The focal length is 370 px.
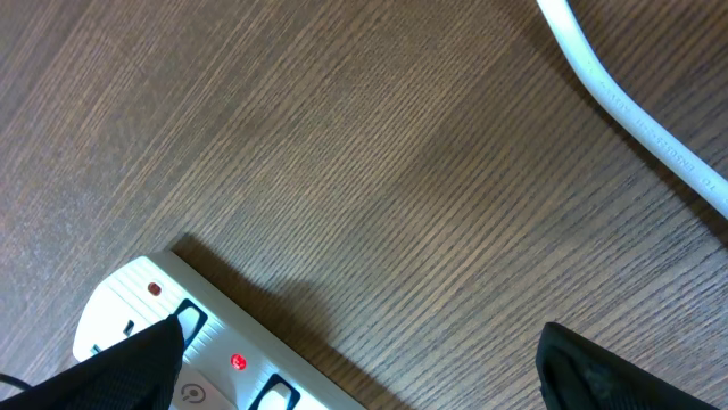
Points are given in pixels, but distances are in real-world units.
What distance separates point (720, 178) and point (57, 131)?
0.31m

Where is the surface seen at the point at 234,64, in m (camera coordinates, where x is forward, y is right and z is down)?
(0.178, -0.061, -0.067)

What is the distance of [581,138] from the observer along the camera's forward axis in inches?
5.30

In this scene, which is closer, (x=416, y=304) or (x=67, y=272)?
(x=416, y=304)

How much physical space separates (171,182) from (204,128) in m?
0.04

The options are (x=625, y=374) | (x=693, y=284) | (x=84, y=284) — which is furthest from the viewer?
(x=84, y=284)

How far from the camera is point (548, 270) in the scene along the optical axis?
0.456 feet

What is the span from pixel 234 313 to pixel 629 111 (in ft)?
0.58

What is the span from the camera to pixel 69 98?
8.36 inches

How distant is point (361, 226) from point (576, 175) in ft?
0.28

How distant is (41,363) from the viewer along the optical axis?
22.5 centimetres

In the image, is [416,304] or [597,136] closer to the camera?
[597,136]

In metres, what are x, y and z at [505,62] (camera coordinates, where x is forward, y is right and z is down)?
(0.141, 0.056, -0.055)

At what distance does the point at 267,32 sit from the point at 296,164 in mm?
64

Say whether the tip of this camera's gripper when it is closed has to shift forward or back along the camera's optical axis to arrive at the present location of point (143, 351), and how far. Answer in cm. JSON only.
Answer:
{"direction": "back", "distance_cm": 1.7}

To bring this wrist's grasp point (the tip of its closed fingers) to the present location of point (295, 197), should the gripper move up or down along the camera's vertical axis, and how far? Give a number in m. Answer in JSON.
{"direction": "up", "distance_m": 0.038}

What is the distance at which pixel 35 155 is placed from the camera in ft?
0.73

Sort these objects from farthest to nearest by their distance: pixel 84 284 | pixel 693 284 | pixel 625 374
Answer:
pixel 84 284 → pixel 693 284 → pixel 625 374

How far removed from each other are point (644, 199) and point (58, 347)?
1.015 ft

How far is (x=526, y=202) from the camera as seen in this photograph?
141mm

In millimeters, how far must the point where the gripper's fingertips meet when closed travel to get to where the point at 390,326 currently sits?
67

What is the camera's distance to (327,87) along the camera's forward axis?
0.537 feet

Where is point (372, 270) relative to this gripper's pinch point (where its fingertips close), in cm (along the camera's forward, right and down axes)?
(6.5, 0.5, -0.6)

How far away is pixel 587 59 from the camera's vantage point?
0.13 m

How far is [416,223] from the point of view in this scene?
15.3cm

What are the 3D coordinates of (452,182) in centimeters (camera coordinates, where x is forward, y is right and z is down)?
(14.9, 3.7, -0.8)
